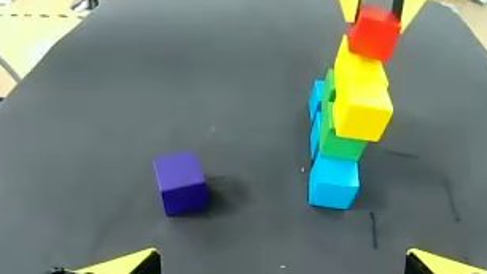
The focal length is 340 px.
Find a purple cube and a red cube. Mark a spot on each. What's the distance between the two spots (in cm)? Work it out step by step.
Purple cube: pixel (177, 171), depth ≈ 21.4 cm
Red cube: pixel (374, 32), depth ≈ 22.1 cm
Gap in the image plane ≈ 16.3 cm
Depth gap = 22.1 − 21.4 = 0.7 cm
Total distance = √(gap in the image plane² + depth gap²) = √(16.3² + 0.7²) = 16.3 cm
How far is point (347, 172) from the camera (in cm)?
24.0
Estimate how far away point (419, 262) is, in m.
0.093
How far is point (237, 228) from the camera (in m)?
0.226
